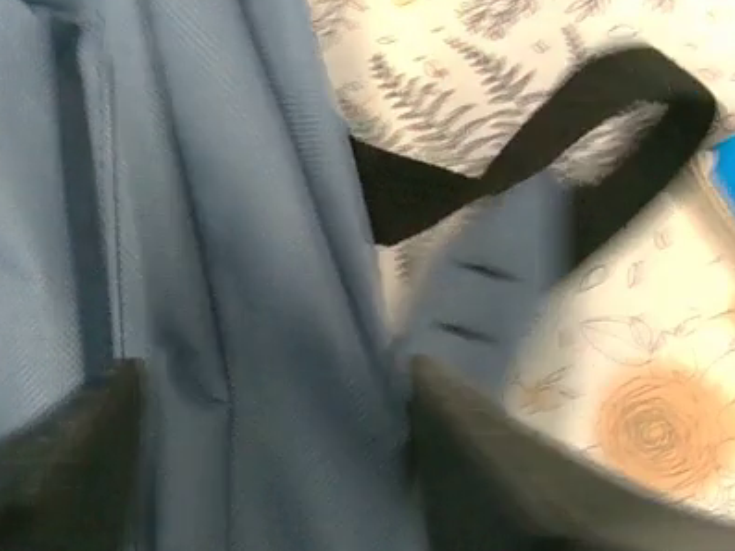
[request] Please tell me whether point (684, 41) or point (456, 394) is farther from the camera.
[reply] point (684, 41)
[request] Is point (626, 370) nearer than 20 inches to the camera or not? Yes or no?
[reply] yes
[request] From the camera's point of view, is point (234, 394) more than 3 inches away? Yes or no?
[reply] yes
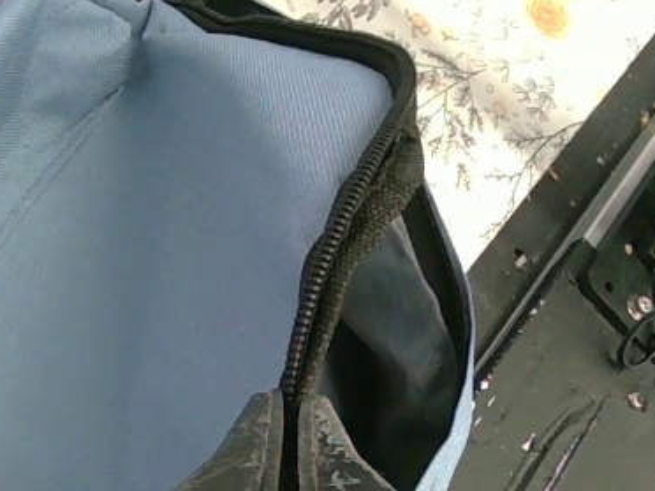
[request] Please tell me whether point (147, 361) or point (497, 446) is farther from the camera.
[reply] point (497, 446)
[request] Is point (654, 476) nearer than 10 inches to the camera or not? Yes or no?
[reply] no
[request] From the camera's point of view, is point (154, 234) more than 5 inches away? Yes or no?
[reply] yes
